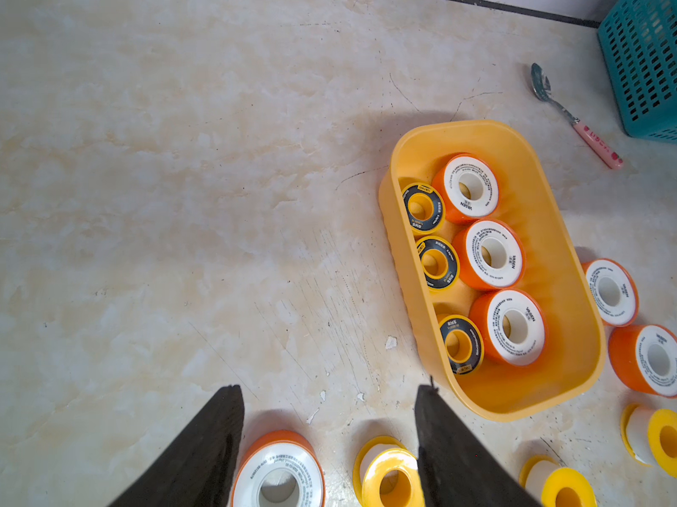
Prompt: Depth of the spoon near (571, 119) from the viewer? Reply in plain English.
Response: Estimated at 15.8 inches.

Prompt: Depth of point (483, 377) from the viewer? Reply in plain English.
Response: Estimated at 11.4 inches.

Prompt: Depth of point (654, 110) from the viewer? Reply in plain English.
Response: Estimated at 15.6 inches.

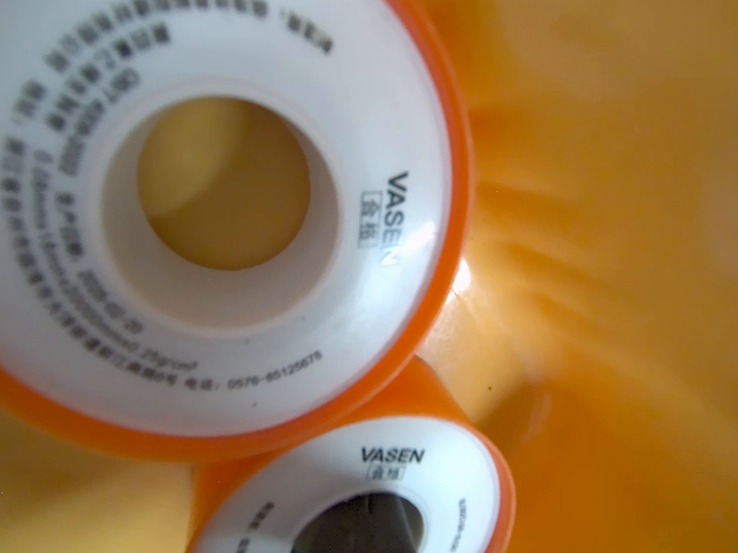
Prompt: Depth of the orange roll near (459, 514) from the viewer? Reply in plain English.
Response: Estimated at 3.4 inches.

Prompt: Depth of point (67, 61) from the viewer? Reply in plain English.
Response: Estimated at 1.7 inches.

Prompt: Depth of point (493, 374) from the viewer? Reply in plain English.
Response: Estimated at 4.3 inches.

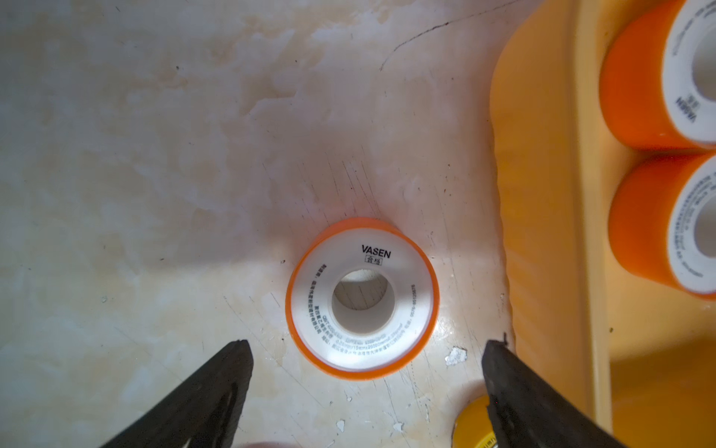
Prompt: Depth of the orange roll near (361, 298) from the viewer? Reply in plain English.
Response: Estimated at 5.5 inches.

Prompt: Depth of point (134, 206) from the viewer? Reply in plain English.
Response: Estimated at 4.8 inches.

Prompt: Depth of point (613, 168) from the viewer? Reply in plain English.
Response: Estimated at 5.4 inches.

